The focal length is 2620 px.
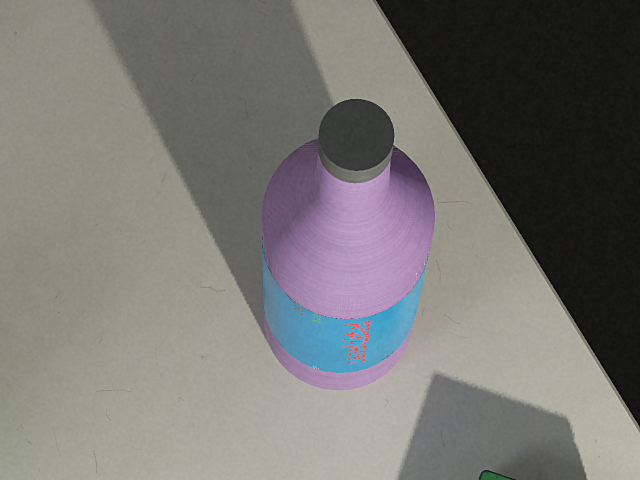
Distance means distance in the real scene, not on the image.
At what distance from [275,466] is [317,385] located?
4.6 cm

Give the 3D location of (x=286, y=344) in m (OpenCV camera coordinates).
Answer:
(-0.016, 0.051, 1.267)

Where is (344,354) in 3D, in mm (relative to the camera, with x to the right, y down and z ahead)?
(12, 54, 1240)

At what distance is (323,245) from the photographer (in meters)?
1.113

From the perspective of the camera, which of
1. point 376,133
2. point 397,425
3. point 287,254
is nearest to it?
point 376,133

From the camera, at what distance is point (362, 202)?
1.076 meters

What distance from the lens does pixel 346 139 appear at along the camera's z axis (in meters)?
1.036

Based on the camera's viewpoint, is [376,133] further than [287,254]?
No

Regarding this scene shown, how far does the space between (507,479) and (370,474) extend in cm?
7.4

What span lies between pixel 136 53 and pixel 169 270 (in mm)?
118

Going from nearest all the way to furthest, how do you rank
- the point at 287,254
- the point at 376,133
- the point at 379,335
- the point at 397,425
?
1. the point at 376,133
2. the point at 287,254
3. the point at 379,335
4. the point at 397,425

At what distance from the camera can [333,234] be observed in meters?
1.105

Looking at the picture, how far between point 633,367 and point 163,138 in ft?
3.264

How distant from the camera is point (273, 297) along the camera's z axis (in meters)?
1.210

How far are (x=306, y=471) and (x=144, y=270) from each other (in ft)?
0.434

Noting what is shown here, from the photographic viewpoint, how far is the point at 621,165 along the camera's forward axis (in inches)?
91.18

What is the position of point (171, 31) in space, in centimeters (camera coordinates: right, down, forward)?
(-7.7, -10.9, 136.6)

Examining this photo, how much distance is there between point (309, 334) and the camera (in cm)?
121.6

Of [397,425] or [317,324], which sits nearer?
[317,324]

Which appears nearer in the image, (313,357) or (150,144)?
(313,357)

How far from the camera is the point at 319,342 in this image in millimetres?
1223

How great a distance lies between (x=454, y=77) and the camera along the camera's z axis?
233.5cm

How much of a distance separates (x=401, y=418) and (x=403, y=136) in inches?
5.84
